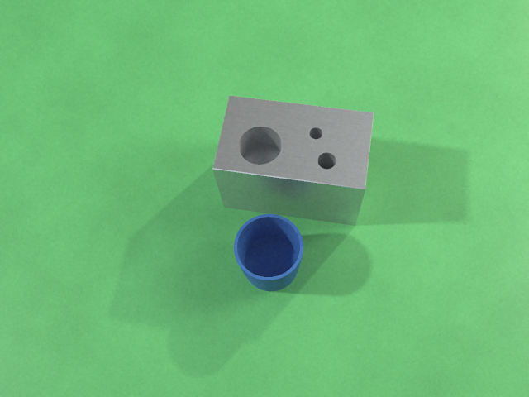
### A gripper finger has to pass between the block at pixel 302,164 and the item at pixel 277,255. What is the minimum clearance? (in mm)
14

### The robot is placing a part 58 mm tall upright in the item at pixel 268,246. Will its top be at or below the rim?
no

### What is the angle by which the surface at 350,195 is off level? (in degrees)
90

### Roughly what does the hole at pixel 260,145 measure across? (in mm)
26

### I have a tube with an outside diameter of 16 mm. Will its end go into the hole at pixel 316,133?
no

